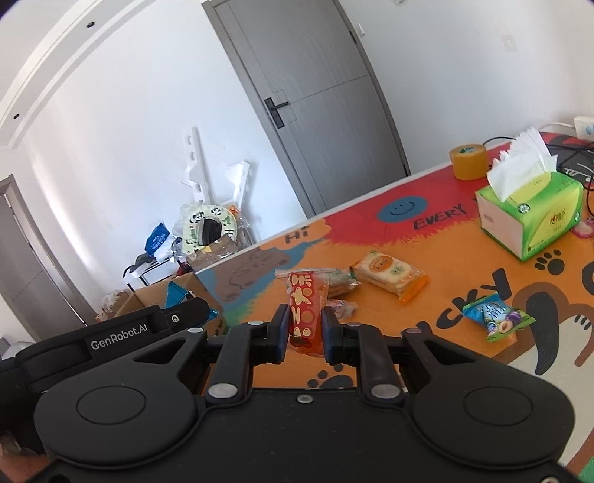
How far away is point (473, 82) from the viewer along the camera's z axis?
0.728 metres

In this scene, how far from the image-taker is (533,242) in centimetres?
22.6

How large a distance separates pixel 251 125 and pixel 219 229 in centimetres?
72.3

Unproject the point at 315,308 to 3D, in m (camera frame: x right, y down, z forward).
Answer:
(0.005, 0.030, 0.129)

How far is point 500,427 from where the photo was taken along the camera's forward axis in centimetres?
3.7

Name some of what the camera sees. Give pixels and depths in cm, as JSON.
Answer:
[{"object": "bright printed table mat", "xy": [445, 260], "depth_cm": 31.2}]

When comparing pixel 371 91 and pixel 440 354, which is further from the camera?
pixel 371 91

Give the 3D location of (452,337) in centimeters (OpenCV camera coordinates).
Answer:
(13.6, 8.6, 22.2)

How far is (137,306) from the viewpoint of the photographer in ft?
1.290

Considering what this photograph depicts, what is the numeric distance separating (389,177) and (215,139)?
126.5cm

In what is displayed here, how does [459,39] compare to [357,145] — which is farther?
[357,145]

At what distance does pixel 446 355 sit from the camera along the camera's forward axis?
7.5 centimetres

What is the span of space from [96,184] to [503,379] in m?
2.531

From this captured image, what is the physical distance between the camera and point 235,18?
136.8 centimetres

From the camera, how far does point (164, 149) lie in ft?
5.680

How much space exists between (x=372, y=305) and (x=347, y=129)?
171.6 centimetres

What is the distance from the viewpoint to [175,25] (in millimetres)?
1332

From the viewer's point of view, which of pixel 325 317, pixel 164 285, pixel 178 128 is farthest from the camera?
pixel 178 128
